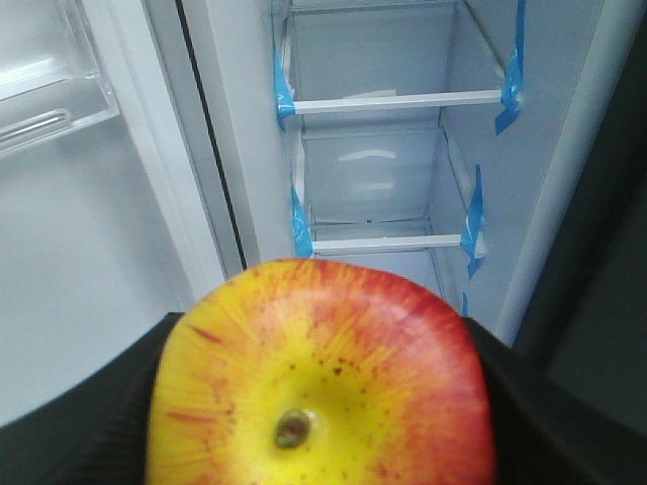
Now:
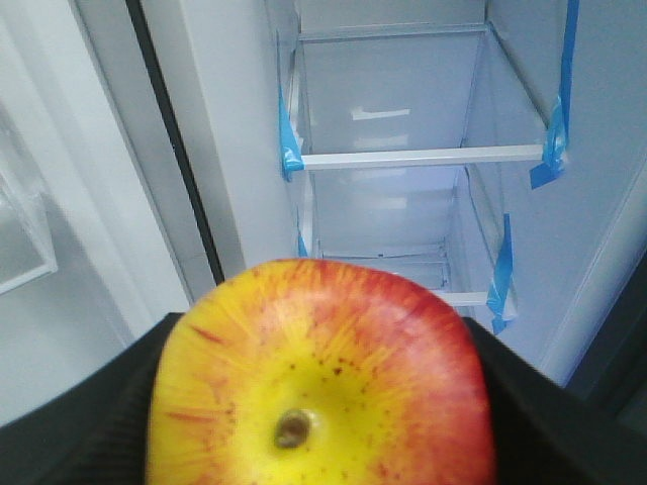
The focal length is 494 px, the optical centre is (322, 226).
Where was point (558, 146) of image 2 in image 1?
[514, 90]
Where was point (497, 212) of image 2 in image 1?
[471, 165]
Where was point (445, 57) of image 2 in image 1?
[424, 27]
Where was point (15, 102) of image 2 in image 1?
out of view
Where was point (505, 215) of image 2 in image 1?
[477, 165]
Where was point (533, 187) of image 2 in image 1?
[497, 133]
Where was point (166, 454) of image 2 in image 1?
on the gripper
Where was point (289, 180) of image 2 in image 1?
[283, 129]
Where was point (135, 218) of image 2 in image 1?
[164, 107]
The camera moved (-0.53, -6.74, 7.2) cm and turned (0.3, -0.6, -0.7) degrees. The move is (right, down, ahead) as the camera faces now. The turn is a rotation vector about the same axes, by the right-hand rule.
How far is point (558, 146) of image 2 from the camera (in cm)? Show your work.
In image 1: (514, 90)
Lens distortion: small
Corrected for the turn = (514, 90) rotated by (-0.3, 0.6, 0.7) degrees = (521, 95)
Disparity in y = 95 - 146 = -51 px
Pixels from centre = 95 - 226 = -131 px
Depth = (focal length * move down - pixels from centre * move ahead) / disparity = (494 * (-6.74) - (-131) * 7.2) / (-51) = (-3329.56 - (-943.2)) / (-51) = -2386.36 / (-51) = 46.8 cm
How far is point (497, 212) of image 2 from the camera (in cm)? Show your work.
In image 1: (471, 165)
Lens distortion: small
Corrected for the turn = (471, 165) rotated by (-0.3, 0.6, 0.7) degrees = (477, 169)
Disparity in y = 169 - 212 = -43 px
Pixels from centre = 169 - 226 = -57 px
Depth = (focal length * move down - pixels from centre * move ahead) / disparity = (494 * (-6.74) - (-57) * 7.2) / (-43) = (-3329.56 - (-410.4)) / (-43) = -2919.16 / (-43) = 67.9 cm
